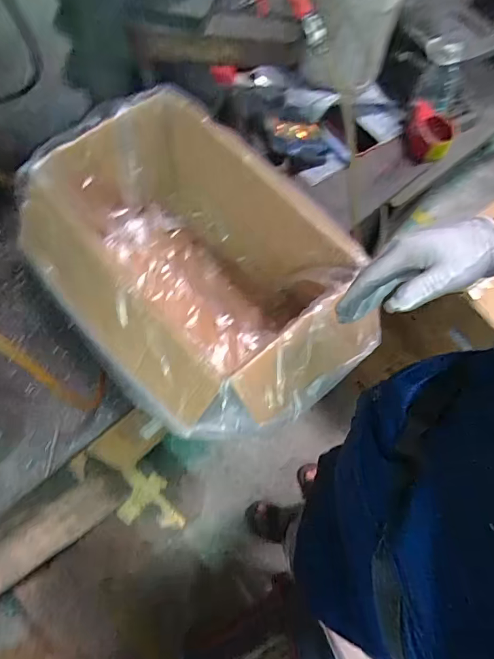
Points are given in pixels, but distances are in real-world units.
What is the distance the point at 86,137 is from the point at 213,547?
3.504 ft

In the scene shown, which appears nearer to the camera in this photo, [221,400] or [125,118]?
[221,400]

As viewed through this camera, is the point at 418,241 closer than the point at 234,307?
Yes

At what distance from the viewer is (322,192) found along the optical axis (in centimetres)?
93.7

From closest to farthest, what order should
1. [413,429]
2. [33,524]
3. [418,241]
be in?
[413,429] → [418,241] → [33,524]

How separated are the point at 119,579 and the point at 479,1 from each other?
2046 mm

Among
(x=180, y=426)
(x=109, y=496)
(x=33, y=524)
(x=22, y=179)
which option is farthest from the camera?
(x=109, y=496)

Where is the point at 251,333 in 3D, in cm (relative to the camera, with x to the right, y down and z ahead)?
(0.9, 0.9, 72.2)

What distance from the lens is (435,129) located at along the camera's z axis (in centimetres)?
91.8

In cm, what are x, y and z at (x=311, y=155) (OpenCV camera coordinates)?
(14.0, -37.4, 90.5)

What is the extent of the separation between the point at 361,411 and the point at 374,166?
72.6 cm

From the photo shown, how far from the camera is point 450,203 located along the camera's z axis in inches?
71.02

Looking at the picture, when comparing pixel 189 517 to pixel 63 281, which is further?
pixel 189 517

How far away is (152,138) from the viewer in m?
0.718

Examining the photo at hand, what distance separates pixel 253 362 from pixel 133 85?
2.091 ft

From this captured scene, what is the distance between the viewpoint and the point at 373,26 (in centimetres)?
87.2

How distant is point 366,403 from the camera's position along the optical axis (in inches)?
16.43

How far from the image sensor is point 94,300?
655 mm

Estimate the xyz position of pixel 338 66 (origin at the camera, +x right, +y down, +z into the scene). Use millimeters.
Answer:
(201, -573, 931)

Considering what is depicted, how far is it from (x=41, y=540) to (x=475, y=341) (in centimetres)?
118.8

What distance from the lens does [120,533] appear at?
106.0 centimetres

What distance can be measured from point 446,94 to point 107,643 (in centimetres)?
170.4

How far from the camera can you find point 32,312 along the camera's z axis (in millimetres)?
757
